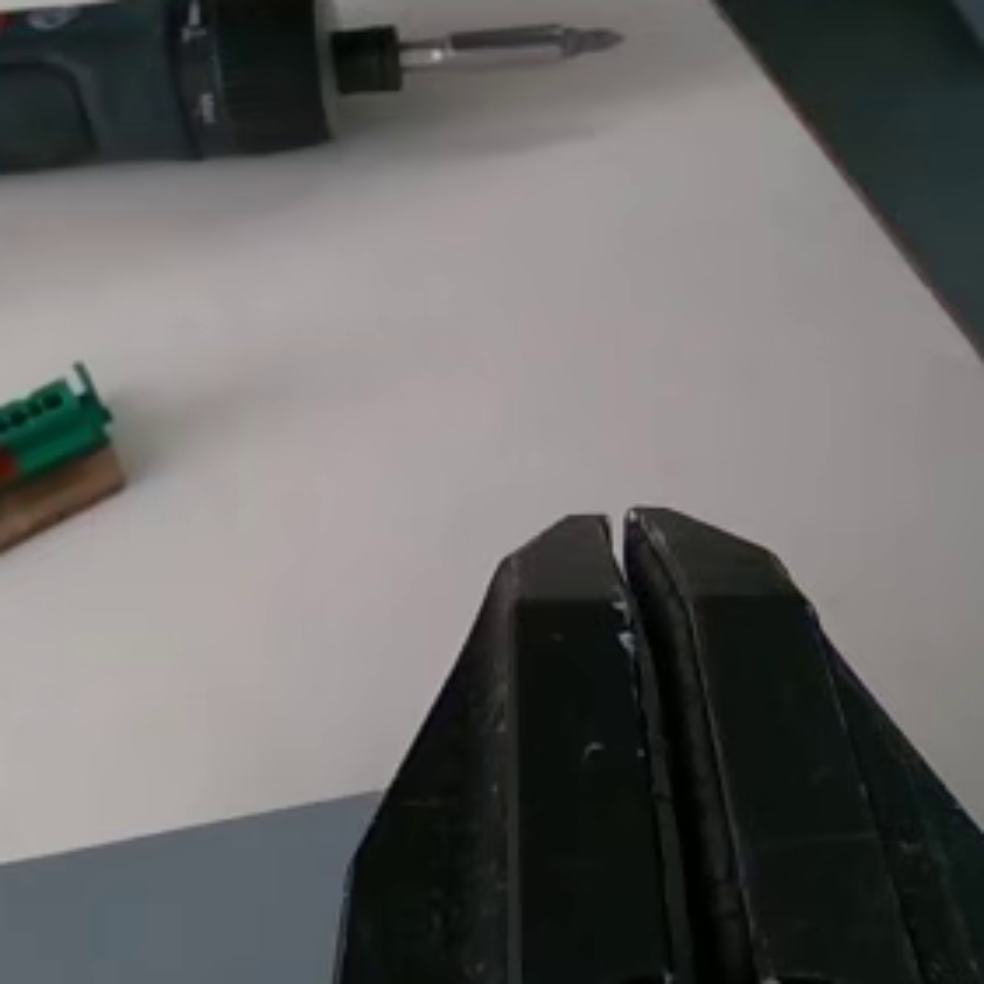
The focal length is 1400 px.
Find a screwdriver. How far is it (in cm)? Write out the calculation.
Position in the image: (239, 68)
Opposite edges: (100, 4), (112, 158)
Apparent size = sqrt((112 - 100)^2 + (158 - 4)^2) = 154 px
Real size ≈ 3.4 cm
Distance from the camera = focal length * real size / apparent size = 1400 * 3.4 / 154 = 30.9 cm
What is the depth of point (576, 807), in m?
0.065
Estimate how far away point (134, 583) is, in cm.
26.3
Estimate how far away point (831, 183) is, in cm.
31.7
